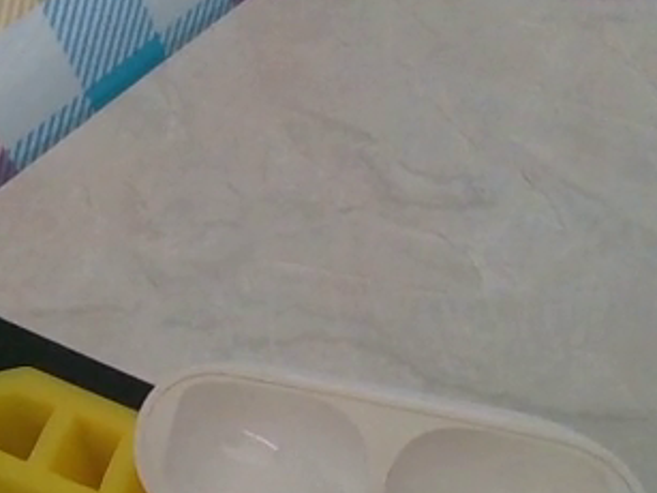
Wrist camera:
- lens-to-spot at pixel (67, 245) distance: 55.8 cm.
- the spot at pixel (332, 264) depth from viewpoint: 49.2 cm.
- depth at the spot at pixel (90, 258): 54.4 cm.
